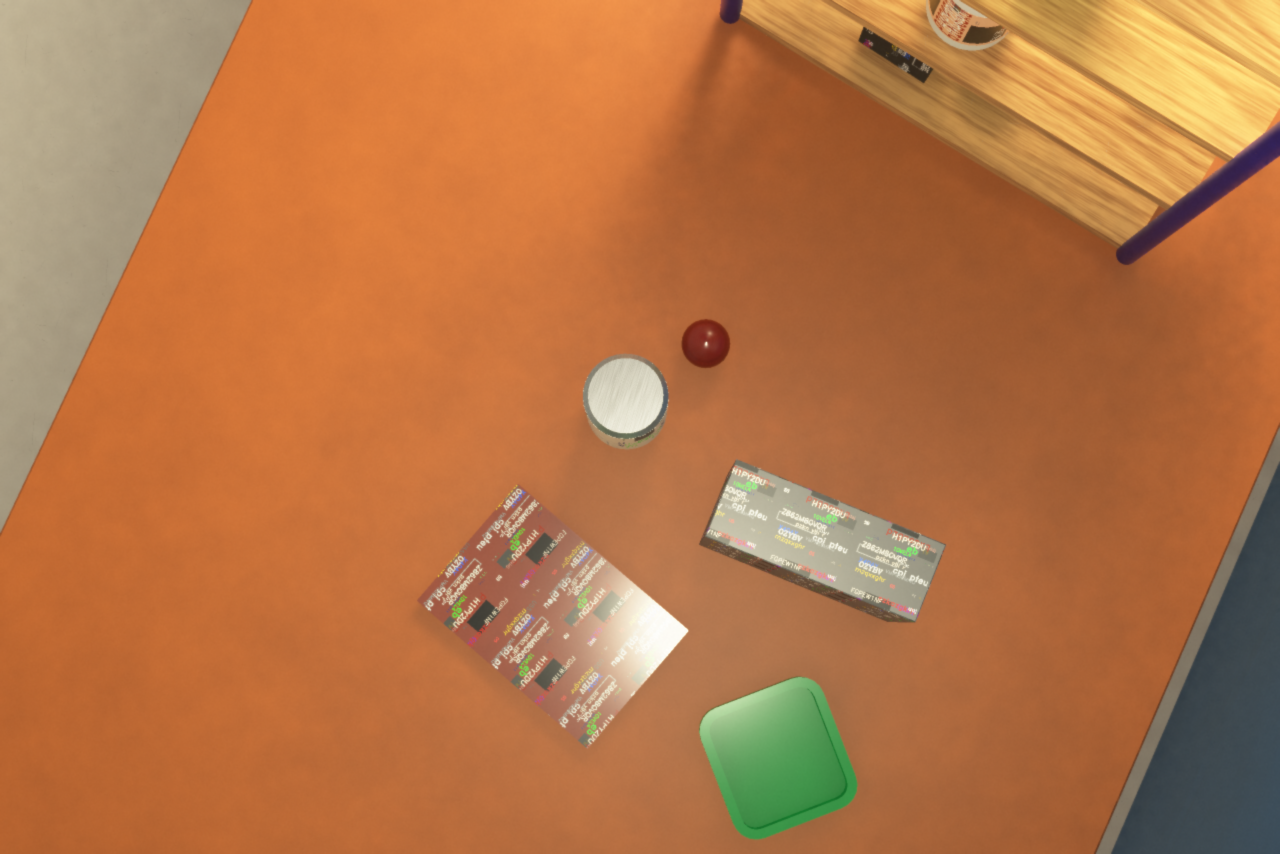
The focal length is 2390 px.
Operator: Tell me the distance from the viewpoint to the ball near x=705, y=343. I need it in feet. Round it. Spell it out.
Robot: Six feet
Operator: What's the depth to the tray near x=778, y=757 in feet? Round it. Spell it out.
Robot: Six feet
Operator: So how far away from us is the box near x=822, y=544 in this picture in feet? Round it. Spell it out.
Robot: Six feet
Operator: How far is the book near x=552, y=615 to point x=167, y=788 in feet? Round it. Spell it out.
Robot: One foot
Operator: How much deeper does point x=64, y=266 sit in the image than point x=843, y=34 in feet? Round it. Spell it out.
Robot: Two feet
Operator: From the ball near x=705, y=343, how far is the tray near x=778, y=757 in feet? Round it. Spell it out.
Robot: One foot
Operator: Given 10 feet, is point x=753, y=825 nearer the camera than that?
Robot: Yes
Operator: Estimate the distance between the camera and the book near x=552, y=615. I need it in feet. Round it. Spell it out.
Robot: Six feet
